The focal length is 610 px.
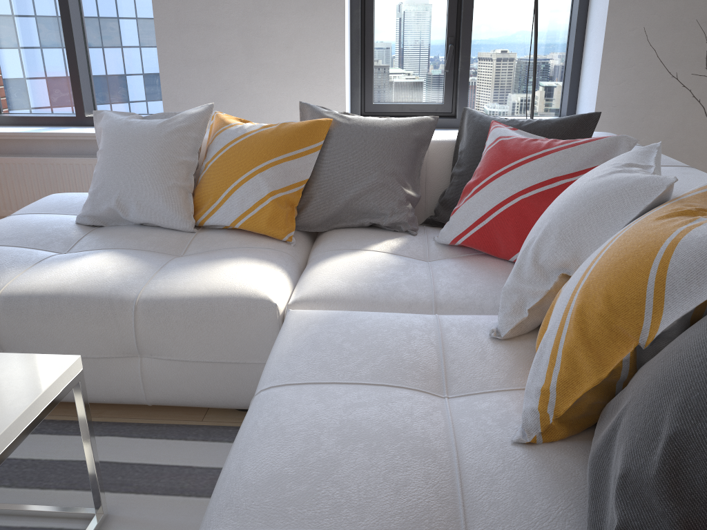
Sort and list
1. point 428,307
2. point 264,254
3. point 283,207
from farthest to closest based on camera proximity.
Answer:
point 283,207 → point 264,254 → point 428,307

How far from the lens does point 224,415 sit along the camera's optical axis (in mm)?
1887

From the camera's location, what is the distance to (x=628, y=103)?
10.4 ft

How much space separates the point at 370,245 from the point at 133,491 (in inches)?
40.5

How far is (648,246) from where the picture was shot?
0.99m

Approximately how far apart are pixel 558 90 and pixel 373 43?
1.13 m

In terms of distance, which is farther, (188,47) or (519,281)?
(188,47)

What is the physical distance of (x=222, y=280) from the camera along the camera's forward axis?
178cm

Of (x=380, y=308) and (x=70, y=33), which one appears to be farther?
(x=70, y=33)

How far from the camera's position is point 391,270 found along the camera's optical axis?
1.84m

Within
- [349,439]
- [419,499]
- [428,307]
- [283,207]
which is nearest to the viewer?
[419,499]

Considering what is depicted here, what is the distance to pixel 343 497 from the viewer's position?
93 centimetres

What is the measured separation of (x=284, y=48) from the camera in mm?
3189

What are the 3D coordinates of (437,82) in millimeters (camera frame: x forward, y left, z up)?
(3637, -498, 1085)

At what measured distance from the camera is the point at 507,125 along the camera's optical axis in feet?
7.02

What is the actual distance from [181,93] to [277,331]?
2.08 meters

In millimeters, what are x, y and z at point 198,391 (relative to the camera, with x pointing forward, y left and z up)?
(1777, 450, -368)

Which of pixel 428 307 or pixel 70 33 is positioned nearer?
pixel 428 307

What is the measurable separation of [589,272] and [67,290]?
141 cm

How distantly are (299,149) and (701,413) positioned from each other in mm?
1742

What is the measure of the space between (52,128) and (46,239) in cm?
181

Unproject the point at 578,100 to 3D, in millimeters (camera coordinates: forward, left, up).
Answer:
(3470, -1278, 933)

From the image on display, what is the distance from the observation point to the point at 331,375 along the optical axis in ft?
4.22
